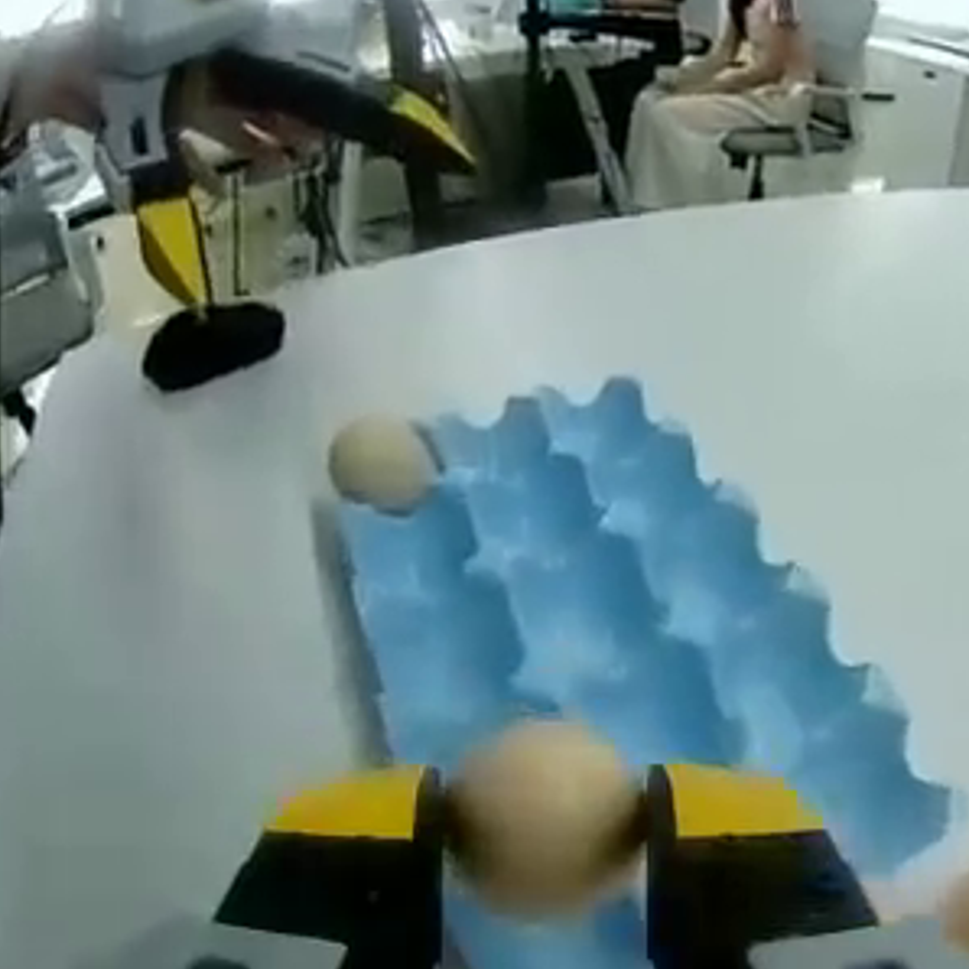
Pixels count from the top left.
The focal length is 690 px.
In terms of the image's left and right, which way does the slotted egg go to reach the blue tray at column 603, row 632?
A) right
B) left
A

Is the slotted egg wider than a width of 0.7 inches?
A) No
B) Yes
B

